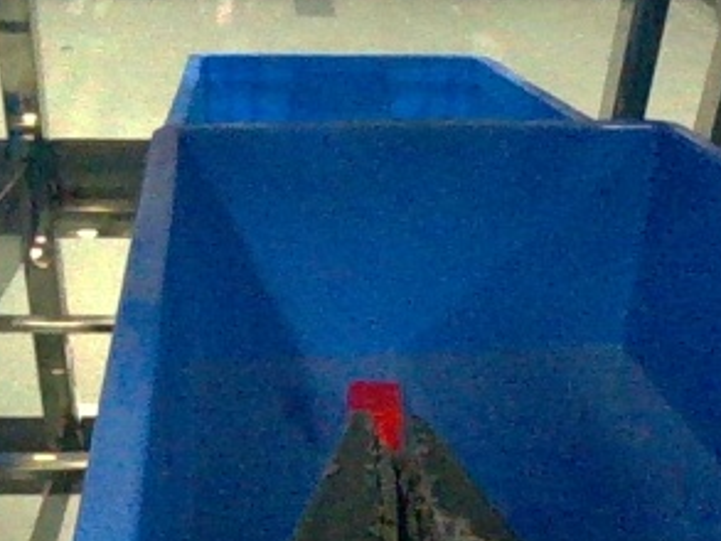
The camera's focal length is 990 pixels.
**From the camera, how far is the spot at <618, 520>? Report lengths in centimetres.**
The depth is 55.8 centimetres.

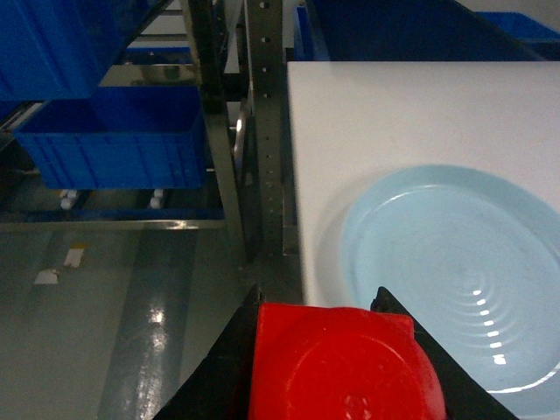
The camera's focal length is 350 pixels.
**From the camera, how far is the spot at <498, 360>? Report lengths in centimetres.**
The depth is 20.4 centimetres.

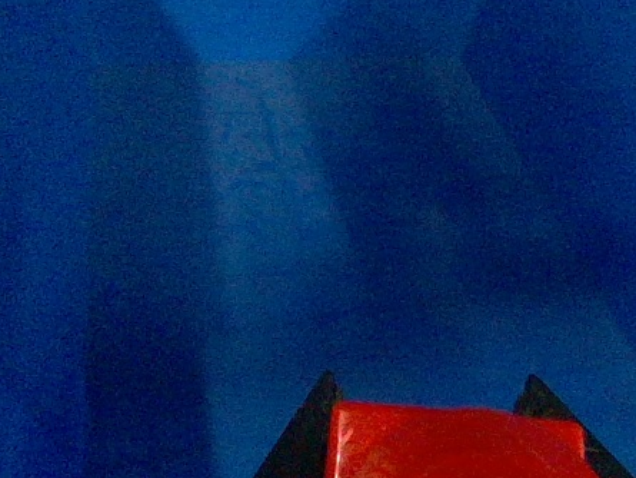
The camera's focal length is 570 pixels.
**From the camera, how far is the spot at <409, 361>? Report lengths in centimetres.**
The depth is 32.7 centimetres.

